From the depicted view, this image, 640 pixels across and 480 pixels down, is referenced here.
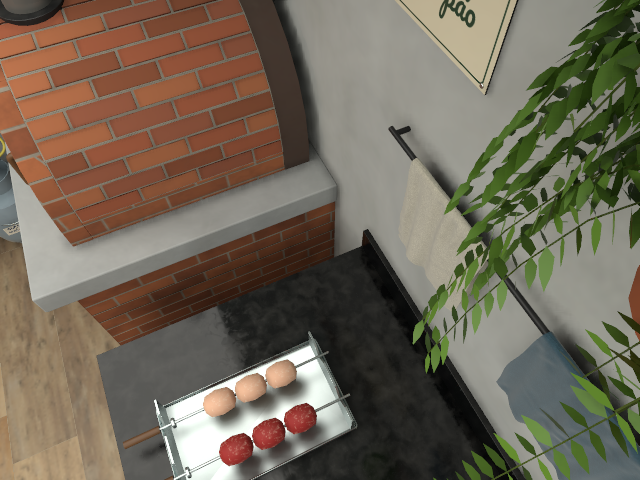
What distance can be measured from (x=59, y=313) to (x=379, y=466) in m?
2.025

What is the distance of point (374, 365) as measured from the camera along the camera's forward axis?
1555 mm

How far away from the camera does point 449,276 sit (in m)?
1.159

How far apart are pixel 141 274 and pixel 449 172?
1.157 m

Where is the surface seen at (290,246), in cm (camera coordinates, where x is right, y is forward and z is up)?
(-12.3, 207.4, -2.7)

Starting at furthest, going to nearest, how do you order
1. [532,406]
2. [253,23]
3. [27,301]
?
[27,301] > [253,23] > [532,406]

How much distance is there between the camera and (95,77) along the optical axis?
146.9 cm

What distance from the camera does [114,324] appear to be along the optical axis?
1.956 metres

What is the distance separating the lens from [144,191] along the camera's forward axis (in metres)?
1.653

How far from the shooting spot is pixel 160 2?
1529mm

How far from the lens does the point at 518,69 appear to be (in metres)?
0.766

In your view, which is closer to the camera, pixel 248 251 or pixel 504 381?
pixel 504 381

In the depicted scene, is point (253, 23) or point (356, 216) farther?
point (356, 216)

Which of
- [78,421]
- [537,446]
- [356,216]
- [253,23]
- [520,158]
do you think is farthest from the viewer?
[78,421]

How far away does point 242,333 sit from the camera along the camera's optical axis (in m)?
1.617

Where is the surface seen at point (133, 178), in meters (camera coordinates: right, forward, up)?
(-0.599, 1.601, 0.197)

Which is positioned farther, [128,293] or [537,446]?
[128,293]

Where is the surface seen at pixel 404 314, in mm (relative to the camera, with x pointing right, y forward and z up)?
(276, 1629, -243)

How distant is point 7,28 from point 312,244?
128.3cm

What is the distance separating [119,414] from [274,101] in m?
1.089

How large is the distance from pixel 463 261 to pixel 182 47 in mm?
1068

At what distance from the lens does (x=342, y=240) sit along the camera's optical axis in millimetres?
2083

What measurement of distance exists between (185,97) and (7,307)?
188.9 centimetres
